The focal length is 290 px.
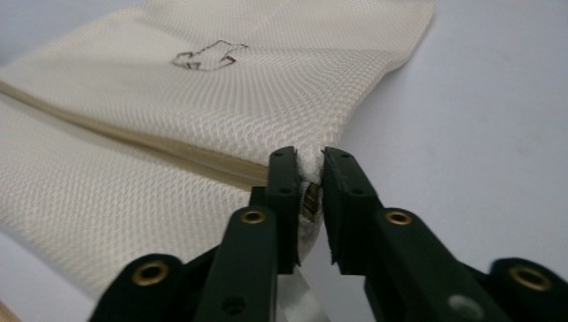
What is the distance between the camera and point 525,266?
0.056 m

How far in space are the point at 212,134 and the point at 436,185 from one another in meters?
0.131

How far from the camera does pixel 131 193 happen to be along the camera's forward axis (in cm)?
14.8

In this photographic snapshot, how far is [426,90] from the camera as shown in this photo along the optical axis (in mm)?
223

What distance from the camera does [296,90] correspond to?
177 mm

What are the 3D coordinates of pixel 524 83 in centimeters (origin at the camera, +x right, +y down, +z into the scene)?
(18.7, -6.0, 22.4)

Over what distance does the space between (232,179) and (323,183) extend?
0.050 metres

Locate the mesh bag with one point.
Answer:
[202, 121]

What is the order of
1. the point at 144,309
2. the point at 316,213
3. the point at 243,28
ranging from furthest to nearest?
the point at 243,28
the point at 316,213
the point at 144,309

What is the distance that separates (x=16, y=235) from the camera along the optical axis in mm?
150

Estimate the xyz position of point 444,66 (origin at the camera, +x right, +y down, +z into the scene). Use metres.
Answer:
(0.133, -0.078, 0.240)

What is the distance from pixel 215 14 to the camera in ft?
1.031

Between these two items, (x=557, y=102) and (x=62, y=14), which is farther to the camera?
(x=62, y=14)

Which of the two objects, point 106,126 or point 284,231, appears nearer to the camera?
point 284,231

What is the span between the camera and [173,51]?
263 mm

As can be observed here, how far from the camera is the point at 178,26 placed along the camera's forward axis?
0.968 feet

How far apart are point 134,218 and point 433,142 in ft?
0.594

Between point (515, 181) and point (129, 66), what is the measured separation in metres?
0.291
